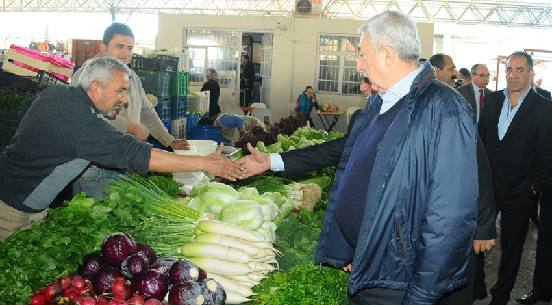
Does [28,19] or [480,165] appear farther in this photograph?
[28,19]

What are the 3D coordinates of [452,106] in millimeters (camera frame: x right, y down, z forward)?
(651, -170, 1689)

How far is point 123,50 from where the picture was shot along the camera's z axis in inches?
148

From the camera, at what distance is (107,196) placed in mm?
2416

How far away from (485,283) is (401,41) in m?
3.63

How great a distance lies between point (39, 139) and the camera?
232 centimetres

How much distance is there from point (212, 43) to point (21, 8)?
1223cm

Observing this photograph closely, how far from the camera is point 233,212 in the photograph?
2668mm

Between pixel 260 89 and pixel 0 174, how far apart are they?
46.8ft

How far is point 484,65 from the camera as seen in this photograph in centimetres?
623

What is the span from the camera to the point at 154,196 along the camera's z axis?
2.64m

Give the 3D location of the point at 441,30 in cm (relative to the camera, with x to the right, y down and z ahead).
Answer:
(708, -520, 1959)

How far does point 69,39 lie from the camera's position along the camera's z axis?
2212cm

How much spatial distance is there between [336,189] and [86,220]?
1.18 metres

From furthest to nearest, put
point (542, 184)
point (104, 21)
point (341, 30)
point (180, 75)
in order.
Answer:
point (104, 21) > point (341, 30) > point (180, 75) > point (542, 184)

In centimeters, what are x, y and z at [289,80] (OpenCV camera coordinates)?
(42, -227, 1452)

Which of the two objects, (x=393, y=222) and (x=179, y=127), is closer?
(x=393, y=222)

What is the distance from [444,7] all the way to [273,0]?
6.30 meters

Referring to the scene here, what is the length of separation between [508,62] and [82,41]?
11.0 meters

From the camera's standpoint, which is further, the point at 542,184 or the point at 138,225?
the point at 542,184

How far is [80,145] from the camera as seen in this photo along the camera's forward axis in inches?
89.5

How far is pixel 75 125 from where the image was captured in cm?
227

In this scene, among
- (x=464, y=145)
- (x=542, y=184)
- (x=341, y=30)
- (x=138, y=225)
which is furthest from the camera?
(x=341, y=30)
